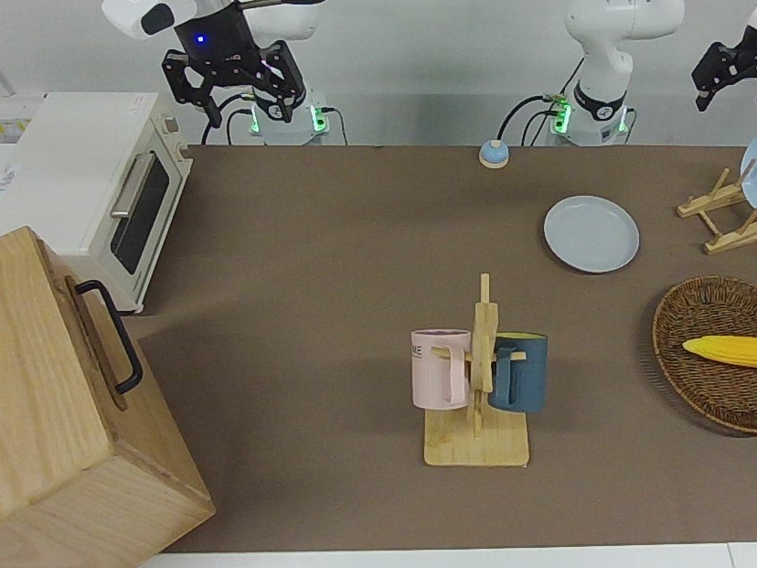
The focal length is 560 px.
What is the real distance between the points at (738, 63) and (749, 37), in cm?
3.4
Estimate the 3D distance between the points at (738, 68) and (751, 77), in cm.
2.8
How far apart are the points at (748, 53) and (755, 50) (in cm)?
1.5
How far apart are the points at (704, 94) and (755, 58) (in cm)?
7.5
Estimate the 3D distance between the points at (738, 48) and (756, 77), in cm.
5.4
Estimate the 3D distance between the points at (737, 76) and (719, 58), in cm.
4.6
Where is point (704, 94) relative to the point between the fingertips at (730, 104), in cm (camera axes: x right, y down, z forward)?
-5.2, -0.5, -3.4
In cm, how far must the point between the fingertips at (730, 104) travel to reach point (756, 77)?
6.4
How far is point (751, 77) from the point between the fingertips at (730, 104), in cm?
6.5
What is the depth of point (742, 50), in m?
0.70
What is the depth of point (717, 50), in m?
0.71
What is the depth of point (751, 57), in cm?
70.9
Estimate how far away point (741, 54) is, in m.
0.71
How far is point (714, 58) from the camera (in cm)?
71.2
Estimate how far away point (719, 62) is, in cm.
71.0
